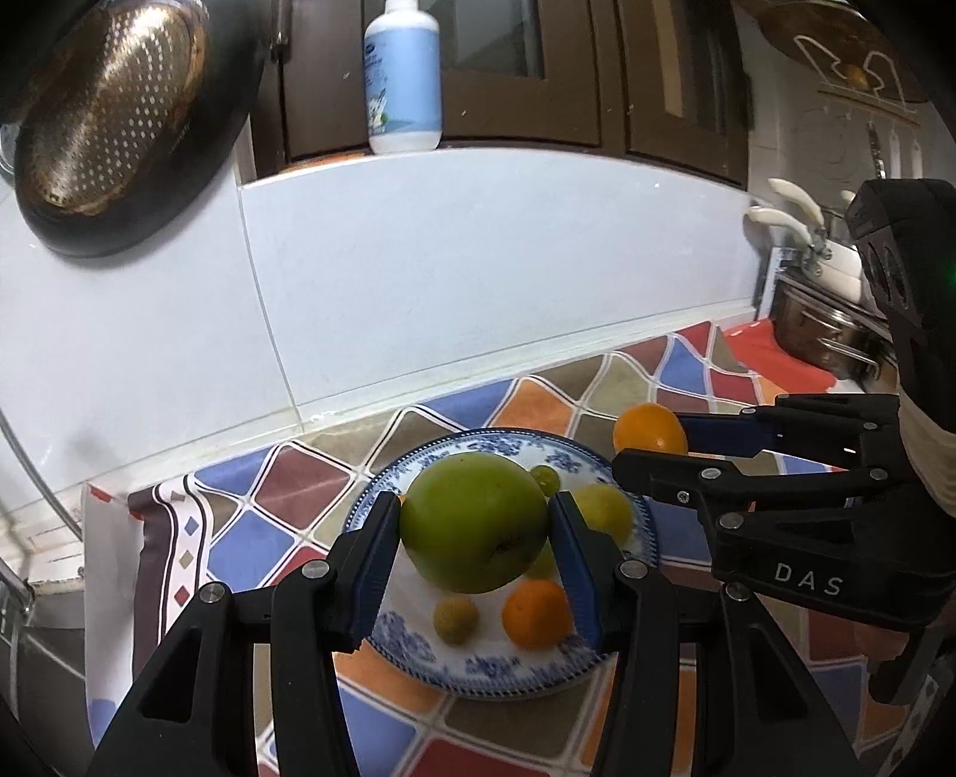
To reach the yellow-green fruit at pixel column 605, row 508, which way would the small yellowish fruit at pixel column 456, row 620 need to slide across the image, right or left?

Right.

Do you think the large green apple is narrow enough for the gripper fingers if they open to 8 centimeters? (Y/N)

Y.

Does sliding the small yellowish fruit at pixel column 456, row 620 across to the large green apple bring it closer to the camera or take it farther from the camera?

Closer.

The blue-and-white patterned plate at pixel column 478, row 673 is the goal; which way does the large green apple move relative to the camera: farther or closer?

Farther.

If the blue-and-white patterned plate at pixel column 478, row 673 is your reference, is the yellow-green fruit at pixel column 605, row 508 up or down in this image?

Up.

Which direction on screen, down or up, brings the large green apple to the blue-and-white patterned plate at pixel column 478, row 673?

Down.

The large green apple is fixed in place. Closer to the camera or farther from it: which way does the yellow-green fruit at pixel column 605, row 508 have to go to reach it?

Closer.

